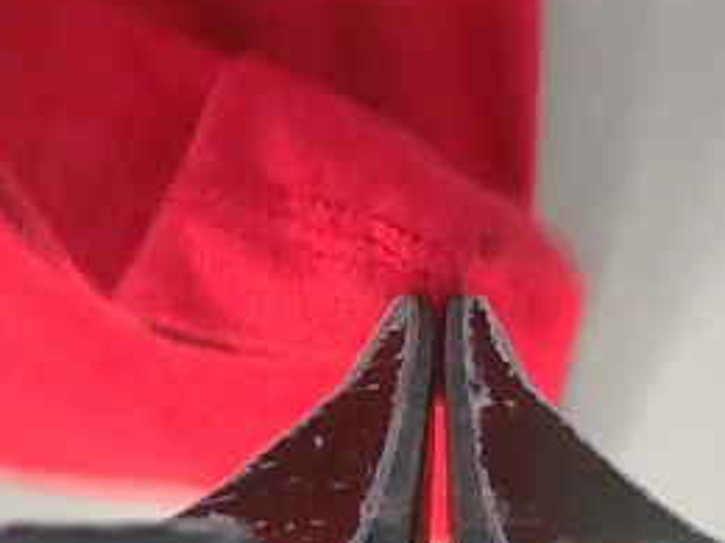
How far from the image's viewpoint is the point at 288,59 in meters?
0.234

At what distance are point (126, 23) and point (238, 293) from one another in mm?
66

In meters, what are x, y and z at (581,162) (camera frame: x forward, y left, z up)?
(0.243, -0.050, 0.025)

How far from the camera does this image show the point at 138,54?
21.2 centimetres

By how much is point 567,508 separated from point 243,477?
26 millimetres

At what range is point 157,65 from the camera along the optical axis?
0.212 m

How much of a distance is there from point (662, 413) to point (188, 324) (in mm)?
125

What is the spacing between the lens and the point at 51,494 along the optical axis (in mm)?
302

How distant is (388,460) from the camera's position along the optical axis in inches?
3.60

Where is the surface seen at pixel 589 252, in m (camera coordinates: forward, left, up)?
(0.250, -0.053, 0.005)

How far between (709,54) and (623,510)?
0.171 m

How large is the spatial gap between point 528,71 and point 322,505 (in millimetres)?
167

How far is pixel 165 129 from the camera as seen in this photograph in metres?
0.207

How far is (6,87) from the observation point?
20.4cm

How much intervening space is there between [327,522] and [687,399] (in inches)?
7.71

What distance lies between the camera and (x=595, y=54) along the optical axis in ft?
0.767

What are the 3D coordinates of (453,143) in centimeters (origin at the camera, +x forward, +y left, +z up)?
(23.5, -2.0, 2.8)

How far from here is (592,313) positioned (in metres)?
0.255
